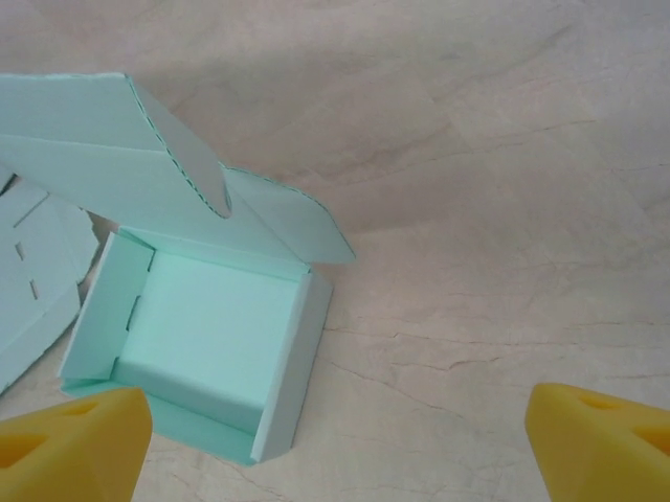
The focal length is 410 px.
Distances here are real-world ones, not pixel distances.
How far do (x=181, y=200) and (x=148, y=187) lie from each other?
14 millimetres

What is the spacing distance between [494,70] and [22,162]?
0.888ft

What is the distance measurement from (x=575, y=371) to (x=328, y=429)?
0.136m

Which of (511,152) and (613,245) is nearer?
(613,245)

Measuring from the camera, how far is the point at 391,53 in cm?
29.6

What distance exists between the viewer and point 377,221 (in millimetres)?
263

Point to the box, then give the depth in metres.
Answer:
[210,325], 0.279 metres

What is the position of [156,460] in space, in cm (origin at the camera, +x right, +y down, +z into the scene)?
(-11.3, 13.6, 26.5)

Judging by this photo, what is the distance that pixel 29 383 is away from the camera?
316mm

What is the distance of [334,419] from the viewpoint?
238 millimetres

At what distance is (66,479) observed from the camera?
6.7cm

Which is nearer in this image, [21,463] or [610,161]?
[21,463]

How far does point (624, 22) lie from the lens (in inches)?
9.79

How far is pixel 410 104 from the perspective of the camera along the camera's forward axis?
279 millimetres

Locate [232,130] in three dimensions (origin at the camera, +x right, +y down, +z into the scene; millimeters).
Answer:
(-76, -96, 323)

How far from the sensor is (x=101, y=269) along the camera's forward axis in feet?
0.882

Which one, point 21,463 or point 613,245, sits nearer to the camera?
point 21,463

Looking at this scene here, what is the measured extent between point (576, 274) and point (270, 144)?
218mm
